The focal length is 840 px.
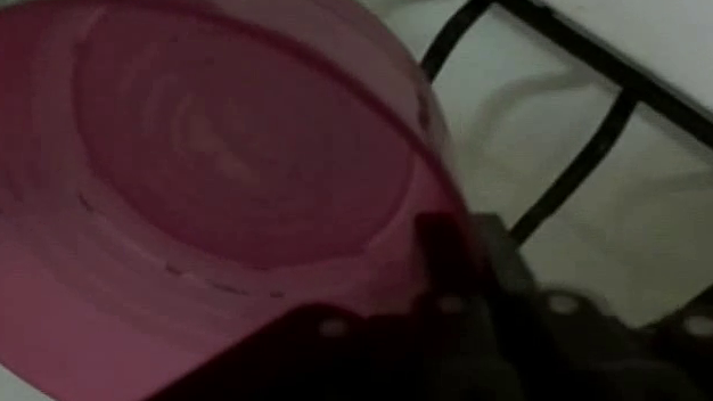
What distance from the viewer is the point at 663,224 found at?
29.8 cm

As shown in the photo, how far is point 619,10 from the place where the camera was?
0.259 meters

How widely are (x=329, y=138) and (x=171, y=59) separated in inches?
1.56

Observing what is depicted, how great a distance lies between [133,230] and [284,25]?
0.305 ft

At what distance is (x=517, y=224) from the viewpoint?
31.5 centimetres

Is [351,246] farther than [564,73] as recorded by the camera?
No

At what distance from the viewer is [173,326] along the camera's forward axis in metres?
0.211

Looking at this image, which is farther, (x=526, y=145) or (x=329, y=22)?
(x=526, y=145)

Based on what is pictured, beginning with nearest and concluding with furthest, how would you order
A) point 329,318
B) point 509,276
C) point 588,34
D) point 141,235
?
point 329,318, point 509,276, point 141,235, point 588,34

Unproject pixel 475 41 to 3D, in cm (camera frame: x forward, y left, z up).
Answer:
(29.1, -4.1, 5.5)

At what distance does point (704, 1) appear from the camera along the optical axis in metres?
0.246

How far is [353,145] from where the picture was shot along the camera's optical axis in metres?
0.191

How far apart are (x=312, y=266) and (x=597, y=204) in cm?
13.4

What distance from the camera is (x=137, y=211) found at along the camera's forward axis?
8.14 inches

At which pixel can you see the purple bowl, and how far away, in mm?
(227, 134), 195 mm

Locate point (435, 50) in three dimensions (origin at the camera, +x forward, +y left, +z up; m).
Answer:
(0.293, -0.027, 0.052)

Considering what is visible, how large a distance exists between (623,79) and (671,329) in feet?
0.513

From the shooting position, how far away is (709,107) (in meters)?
0.263
